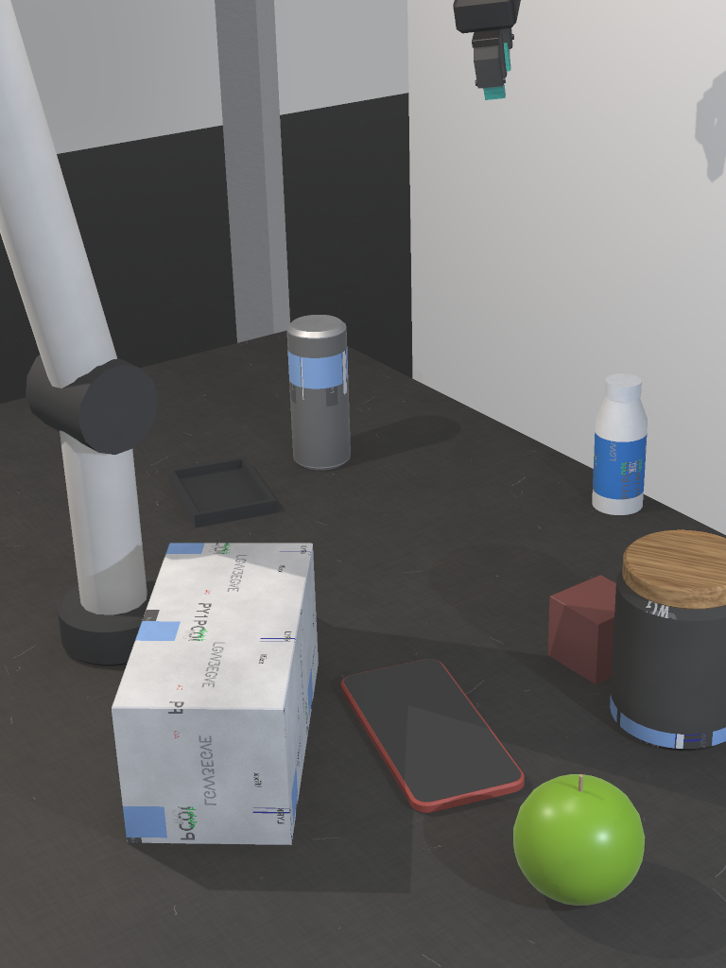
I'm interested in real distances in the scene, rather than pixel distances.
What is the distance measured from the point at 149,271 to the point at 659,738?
359.4 centimetres

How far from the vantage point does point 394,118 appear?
6087 mm

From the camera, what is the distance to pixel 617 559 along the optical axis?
4.094 ft

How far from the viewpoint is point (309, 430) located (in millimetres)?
1393

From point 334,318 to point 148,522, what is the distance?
24.7cm

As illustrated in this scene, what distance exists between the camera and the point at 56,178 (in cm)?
97.6

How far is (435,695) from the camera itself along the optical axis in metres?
1.06

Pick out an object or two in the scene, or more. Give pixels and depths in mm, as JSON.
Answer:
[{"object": "box", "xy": [219, 697], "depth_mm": 906}, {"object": "bottle", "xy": [620, 447], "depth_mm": 1289}]

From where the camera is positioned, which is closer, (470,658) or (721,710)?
(721,710)

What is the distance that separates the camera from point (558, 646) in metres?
1.11

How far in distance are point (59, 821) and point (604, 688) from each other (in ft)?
1.25

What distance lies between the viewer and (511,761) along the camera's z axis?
0.99 metres

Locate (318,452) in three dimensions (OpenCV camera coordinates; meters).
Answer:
(-0.041, -0.029, 1.401)

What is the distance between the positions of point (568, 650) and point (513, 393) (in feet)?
2.20

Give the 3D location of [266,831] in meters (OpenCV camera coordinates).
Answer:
(-0.058, 0.209, 0.933)

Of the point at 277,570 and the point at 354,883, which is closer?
the point at 354,883

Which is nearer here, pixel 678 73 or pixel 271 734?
pixel 271 734

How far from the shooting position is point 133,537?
1108 millimetres
